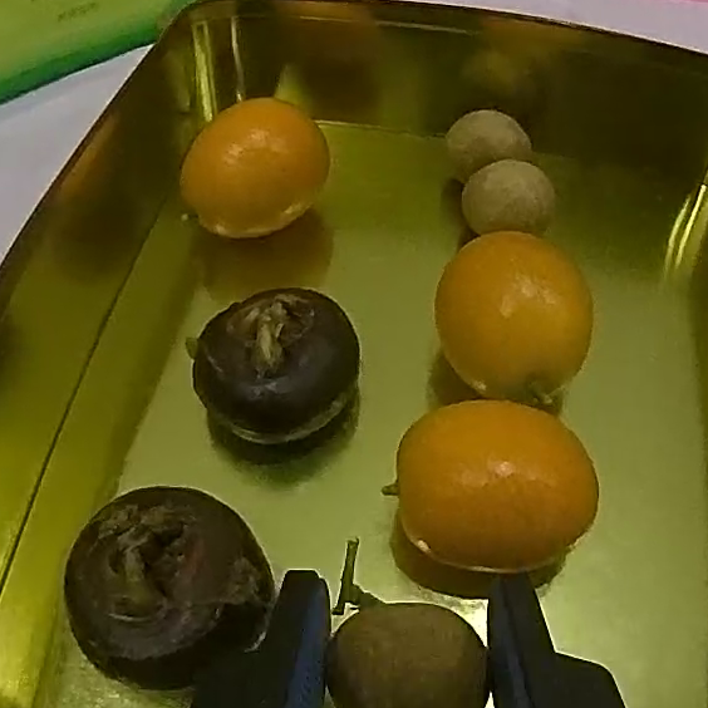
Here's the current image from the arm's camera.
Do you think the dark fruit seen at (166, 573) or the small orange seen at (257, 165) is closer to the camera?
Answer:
The dark fruit is the nearer one.
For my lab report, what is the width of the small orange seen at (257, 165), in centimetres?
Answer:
3.9 centimetres or so.
